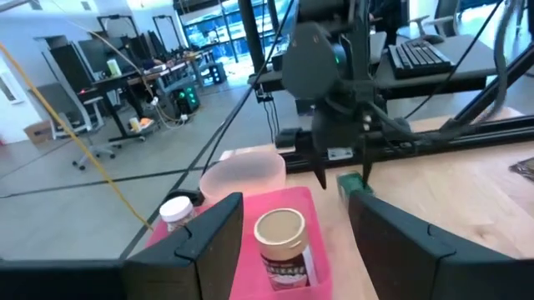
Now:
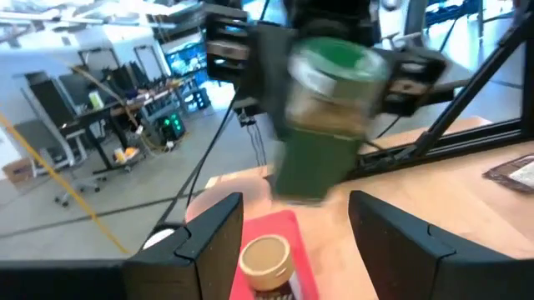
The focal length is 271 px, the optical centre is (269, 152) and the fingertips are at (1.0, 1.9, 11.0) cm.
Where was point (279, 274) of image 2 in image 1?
[294, 246]
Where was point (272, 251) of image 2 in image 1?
[287, 223]
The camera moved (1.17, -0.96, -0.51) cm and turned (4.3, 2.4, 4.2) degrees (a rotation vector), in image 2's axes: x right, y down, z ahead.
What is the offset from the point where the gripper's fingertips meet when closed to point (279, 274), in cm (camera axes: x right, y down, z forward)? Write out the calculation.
In image 1: (294, 246)
Lens distortion: small
With the camera's turn undone = (294, 246) rotated by (-4.3, -2.4, -4.2) degrees = (291, 267)
Disparity in x = 291 - 279 = 12 px
Pixels from centre = 291 - 269 = 22 px
Depth = (focal length * move right - pixels from centre * move ahead) / disparity = (271 * 1.17 - 22 * (-0.51)) / 12 = (317.07 - (-11.22)) / 12 = 328.29 / 12 = 27.4 cm
Right of the camera = (x - centre x) * depth / focal length = (279 - 269) * 27.4 / 271 = 1.0 cm
Down from the camera = (y - centre y) * depth / focal length = (274 - 152) * 27.4 / 271 = 12.3 cm
Offset = (right, down, depth) - fingertips = (1.0, 12.3, 27.4) - (1.0, 1.9, 11.0) = (0.0, 10.4, 16.4) cm
Between the fingers? no
